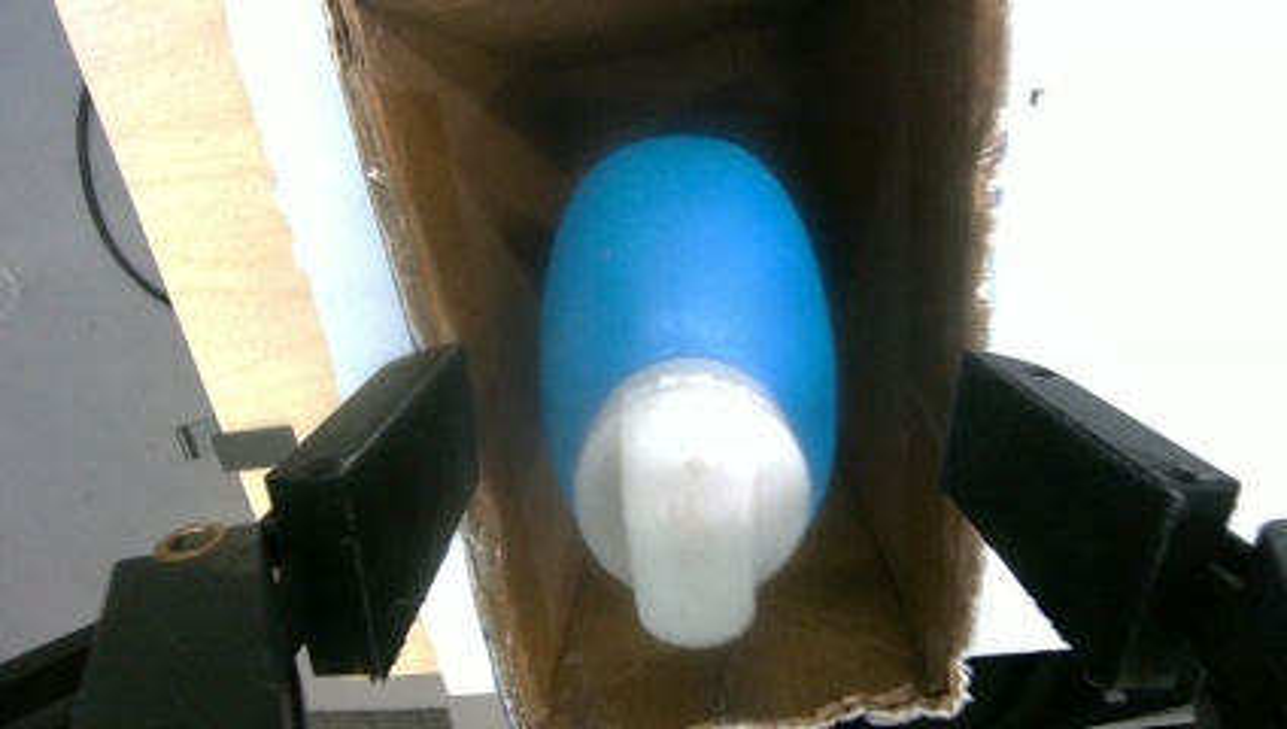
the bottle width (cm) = 5.1
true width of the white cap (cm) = 3.3
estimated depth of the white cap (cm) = 8.1
